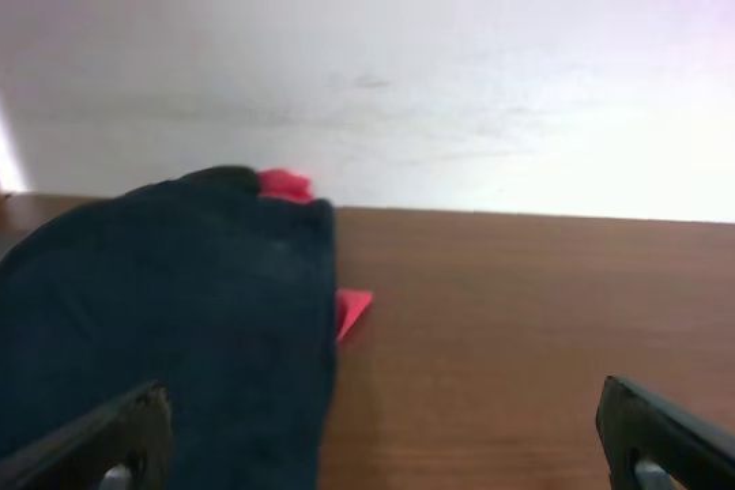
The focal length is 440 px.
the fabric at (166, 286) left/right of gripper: Left
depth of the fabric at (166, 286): 33.6 centimeters
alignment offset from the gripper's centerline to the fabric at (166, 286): 16.9 centimeters to the left, 10.3 centimeters down
